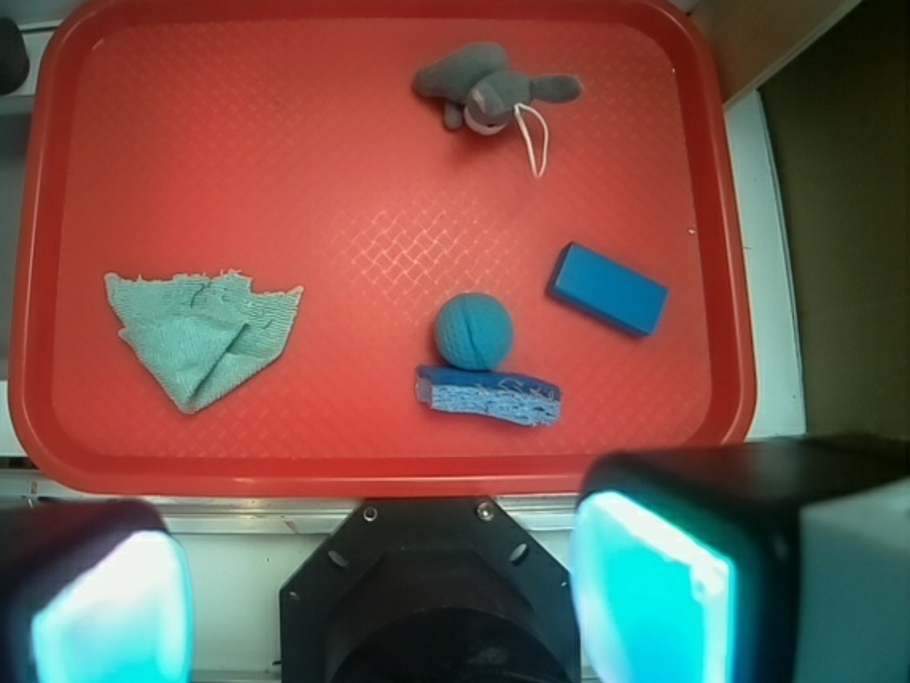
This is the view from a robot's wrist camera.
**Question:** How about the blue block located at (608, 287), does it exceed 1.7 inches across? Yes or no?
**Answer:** No

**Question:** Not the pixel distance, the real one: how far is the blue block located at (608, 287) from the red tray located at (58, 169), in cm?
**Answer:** Approx. 33.0 centimetres

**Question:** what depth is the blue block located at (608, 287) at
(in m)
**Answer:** Approx. 0.289 metres

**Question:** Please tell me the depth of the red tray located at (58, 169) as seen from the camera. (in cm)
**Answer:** Approx. 30.6 centimetres

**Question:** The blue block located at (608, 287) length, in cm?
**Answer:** Approx. 6.5 centimetres

